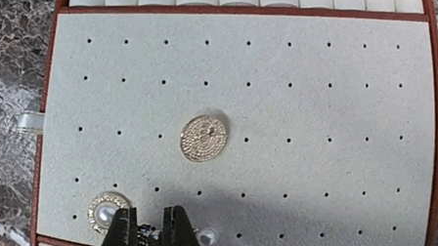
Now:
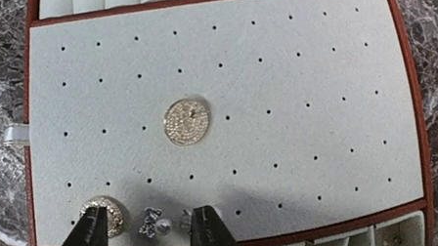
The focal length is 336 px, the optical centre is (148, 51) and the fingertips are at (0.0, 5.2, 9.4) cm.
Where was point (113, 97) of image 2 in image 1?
[134, 99]
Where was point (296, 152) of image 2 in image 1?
[308, 186]
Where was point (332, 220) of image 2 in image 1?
out of view
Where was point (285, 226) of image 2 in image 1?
out of view
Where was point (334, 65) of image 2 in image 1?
[364, 103]
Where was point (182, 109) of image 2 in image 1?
[201, 126]
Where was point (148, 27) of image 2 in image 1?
[180, 32]
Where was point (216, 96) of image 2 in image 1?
[239, 116]
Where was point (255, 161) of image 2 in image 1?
[266, 188]
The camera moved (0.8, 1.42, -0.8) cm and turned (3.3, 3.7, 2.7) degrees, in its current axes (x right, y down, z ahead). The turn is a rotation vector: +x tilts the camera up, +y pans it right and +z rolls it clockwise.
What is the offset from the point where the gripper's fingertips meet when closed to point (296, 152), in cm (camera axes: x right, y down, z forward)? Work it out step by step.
In image 1: (308, 186)
Lens distortion: too large to triangulate
Depth ≈ 10.3 cm
Right of the camera ≈ 5.1 cm
Down from the camera ≈ 3.4 cm
From the fingertips = (right, down, depth) − fingertips = (5.1, 3.4, 10.3) − (0.0, 5.2, 9.4) = (5.1, -1.8, 0.9) cm
Between the fingers? no
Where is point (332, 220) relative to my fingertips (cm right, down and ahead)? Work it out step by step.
In image 1: out of view, so can't triangulate
Depth ≈ 9.3 cm
Right of the camera ≈ 6.3 cm
Down from the camera ≈ 5.8 cm
From the fingertips = (right, down, depth) − fingertips = (6.3, 5.8, 9.3) − (0.0, 5.2, 9.4) = (6.3, 0.6, -0.1) cm
Between the fingers? no
